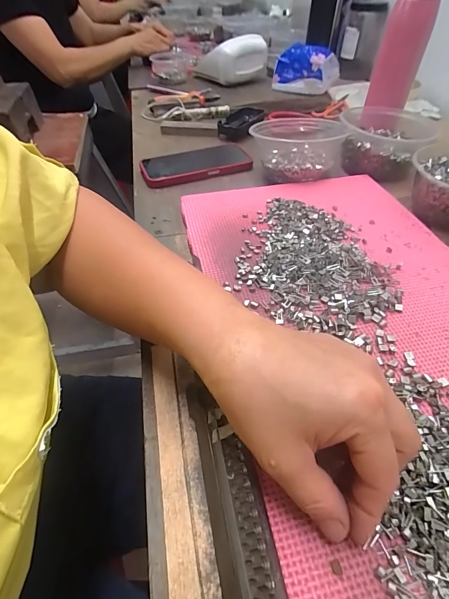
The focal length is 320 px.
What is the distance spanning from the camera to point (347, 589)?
159 millimetres

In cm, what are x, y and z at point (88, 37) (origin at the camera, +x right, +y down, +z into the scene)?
(-46.0, -88.3, 107.4)

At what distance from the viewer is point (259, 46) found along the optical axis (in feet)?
2.56

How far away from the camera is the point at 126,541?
0.31m

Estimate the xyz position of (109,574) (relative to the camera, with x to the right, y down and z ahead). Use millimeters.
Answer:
(-106, 253, 293)

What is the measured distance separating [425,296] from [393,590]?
0.23 metres

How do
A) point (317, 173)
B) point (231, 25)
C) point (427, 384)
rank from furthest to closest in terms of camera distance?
point (231, 25) > point (317, 173) > point (427, 384)

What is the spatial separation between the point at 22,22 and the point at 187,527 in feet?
3.66

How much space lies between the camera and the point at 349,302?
0.934 ft

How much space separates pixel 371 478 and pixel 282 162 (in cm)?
39.7

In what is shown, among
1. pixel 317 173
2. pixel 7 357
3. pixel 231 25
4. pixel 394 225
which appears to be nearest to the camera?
pixel 7 357

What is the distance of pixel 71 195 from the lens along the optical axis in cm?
24.0

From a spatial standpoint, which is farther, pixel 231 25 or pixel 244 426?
pixel 231 25

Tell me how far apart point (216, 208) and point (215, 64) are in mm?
612

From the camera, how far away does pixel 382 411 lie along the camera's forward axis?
0.458ft

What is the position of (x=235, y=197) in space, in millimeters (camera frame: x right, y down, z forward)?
(14, -133, 416)

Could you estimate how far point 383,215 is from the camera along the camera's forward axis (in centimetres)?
38.3

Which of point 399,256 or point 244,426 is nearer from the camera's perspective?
point 244,426

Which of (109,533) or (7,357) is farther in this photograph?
(109,533)

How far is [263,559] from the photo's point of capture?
6.21 inches

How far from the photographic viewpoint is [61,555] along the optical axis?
0.30 meters

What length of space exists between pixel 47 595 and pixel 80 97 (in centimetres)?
132.7

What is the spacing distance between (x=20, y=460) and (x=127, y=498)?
226mm
